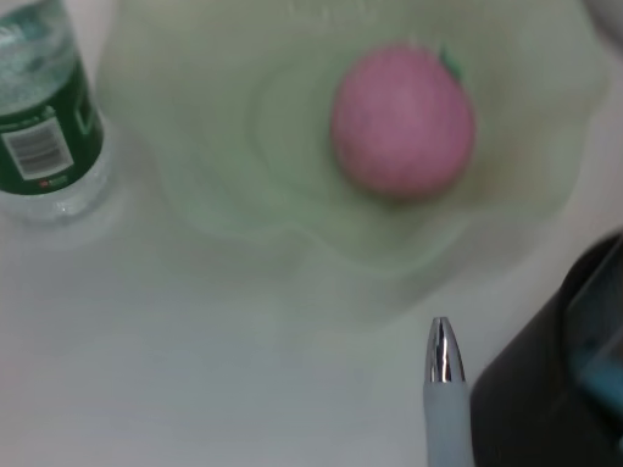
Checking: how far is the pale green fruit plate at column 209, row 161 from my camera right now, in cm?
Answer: Its depth is about 34.0 cm.
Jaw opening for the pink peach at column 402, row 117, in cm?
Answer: Something like 6.2 cm.
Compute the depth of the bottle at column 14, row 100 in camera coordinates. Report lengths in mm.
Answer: The depth is 265 mm.
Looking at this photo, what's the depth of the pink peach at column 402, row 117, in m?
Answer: Close to 0.307 m.
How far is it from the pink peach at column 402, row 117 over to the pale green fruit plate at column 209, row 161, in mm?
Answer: 91 mm
